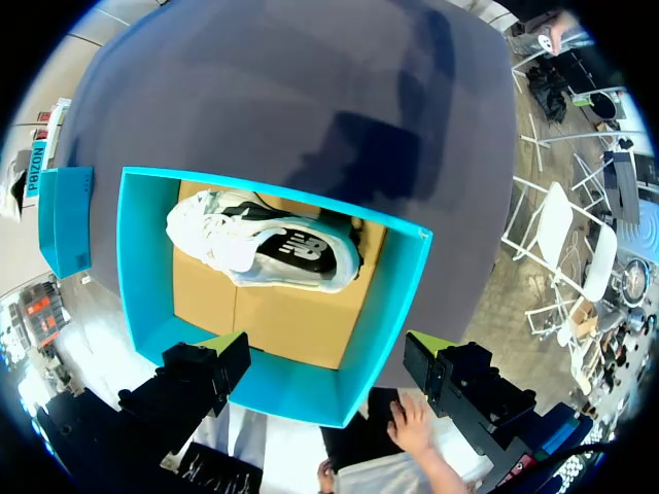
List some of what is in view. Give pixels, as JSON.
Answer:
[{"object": "white sneaker", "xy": [264, 242]}]

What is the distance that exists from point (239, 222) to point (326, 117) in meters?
0.206

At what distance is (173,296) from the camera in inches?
13.85

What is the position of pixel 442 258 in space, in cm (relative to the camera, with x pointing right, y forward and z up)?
(19.2, 33.1, -1.2)

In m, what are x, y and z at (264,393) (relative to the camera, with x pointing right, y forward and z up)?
(-0.098, 0.272, -0.217)

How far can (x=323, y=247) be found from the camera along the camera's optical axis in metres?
0.280

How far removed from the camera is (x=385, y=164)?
30.1 centimetres

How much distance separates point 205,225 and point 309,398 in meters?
0.295

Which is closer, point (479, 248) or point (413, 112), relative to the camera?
point (413, 112)

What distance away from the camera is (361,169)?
30.3 centimetres

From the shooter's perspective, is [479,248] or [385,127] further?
[479,248]

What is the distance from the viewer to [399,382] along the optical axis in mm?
390

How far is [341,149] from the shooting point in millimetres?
297

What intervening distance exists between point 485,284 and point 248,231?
41.8cm

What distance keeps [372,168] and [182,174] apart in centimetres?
25.2

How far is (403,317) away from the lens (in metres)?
0.201

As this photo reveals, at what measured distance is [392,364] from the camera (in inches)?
14.88

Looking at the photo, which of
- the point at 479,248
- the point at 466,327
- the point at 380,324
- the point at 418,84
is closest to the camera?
the point at 380,324
